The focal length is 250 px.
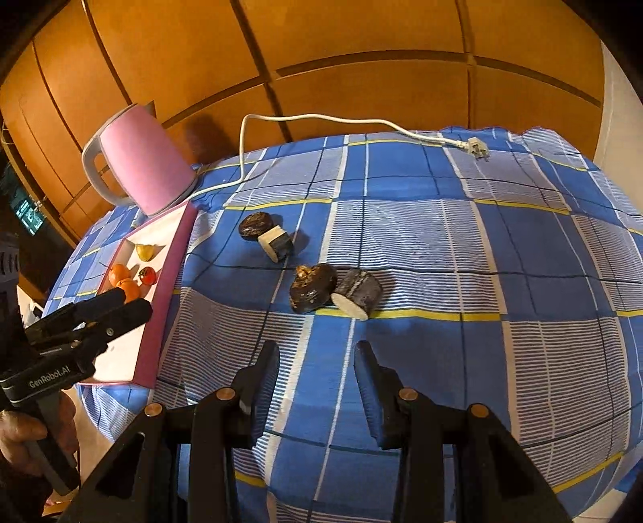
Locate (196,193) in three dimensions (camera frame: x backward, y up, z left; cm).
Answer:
(-40.2, 16.4, 22.4)

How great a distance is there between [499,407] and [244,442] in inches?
6.69

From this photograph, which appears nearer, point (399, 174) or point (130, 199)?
point (399, 174)

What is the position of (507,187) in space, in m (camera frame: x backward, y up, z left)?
(-0.244, 0.128, -0.260)

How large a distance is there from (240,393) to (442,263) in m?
0.21

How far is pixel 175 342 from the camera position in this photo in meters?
0.23

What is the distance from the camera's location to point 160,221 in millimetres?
369

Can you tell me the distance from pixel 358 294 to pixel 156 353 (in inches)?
8.45

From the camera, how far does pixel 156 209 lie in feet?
1.34

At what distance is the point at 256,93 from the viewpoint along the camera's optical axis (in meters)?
0.38

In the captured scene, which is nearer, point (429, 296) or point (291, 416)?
point (291, 416)

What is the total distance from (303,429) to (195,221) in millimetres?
319

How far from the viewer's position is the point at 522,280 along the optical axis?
17.4cm

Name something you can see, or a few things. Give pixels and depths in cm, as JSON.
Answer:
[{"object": "loose plug", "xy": [476, 153], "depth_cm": 29.0}, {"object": "dark round fruit", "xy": [254, 226], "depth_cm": 28.0}, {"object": "pink kettle", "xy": [146, 167], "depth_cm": 34.7}, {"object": "pink-rimmed white tray", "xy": [161, 322], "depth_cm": 23.7}]

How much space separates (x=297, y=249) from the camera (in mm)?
268

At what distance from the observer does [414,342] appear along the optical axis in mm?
176

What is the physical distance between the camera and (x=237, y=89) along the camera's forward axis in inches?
14.73

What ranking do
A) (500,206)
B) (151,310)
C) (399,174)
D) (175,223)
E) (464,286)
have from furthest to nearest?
(175,223) > (399,174) > (500,206) > (464,286) > (151,310)
